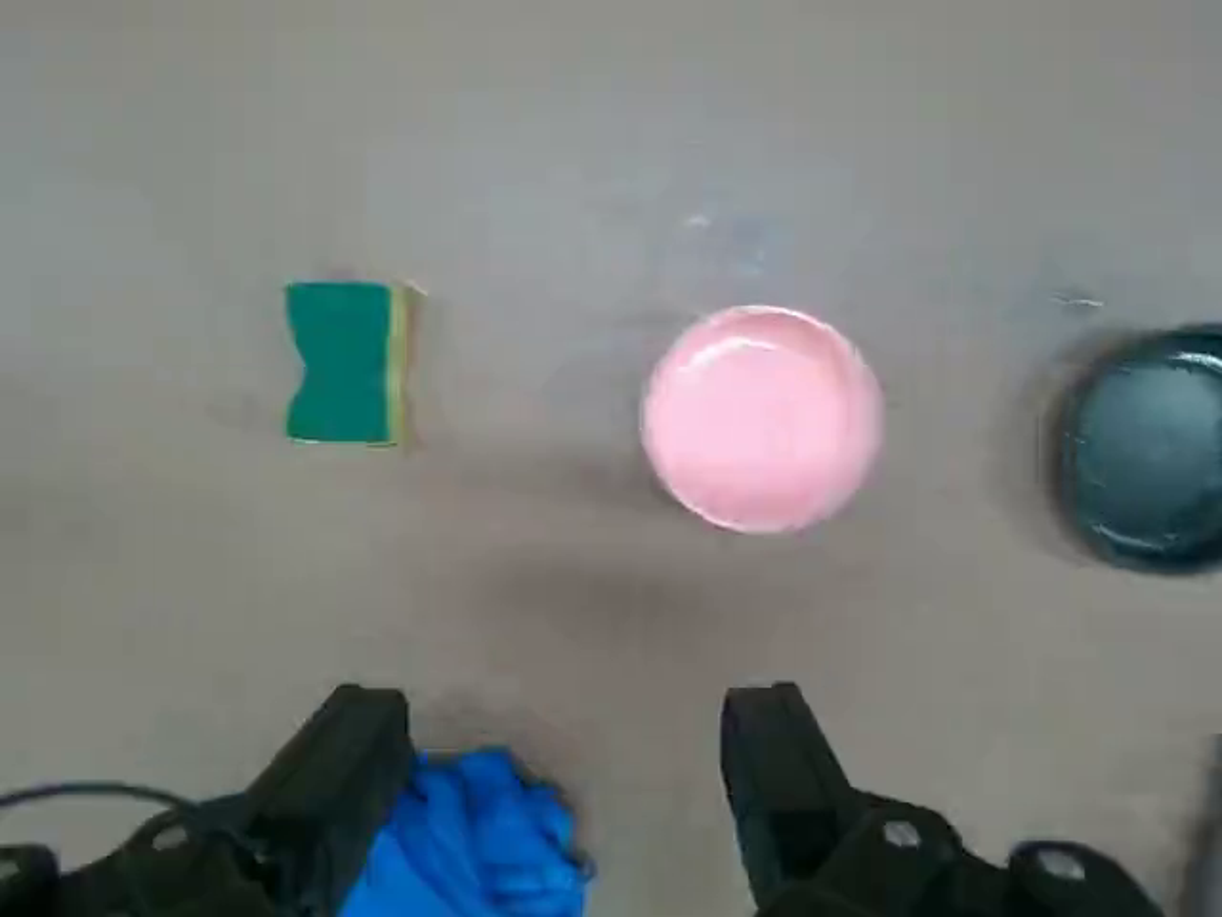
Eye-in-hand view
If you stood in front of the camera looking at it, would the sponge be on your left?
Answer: No
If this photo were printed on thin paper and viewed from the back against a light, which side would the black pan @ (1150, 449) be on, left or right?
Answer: Left
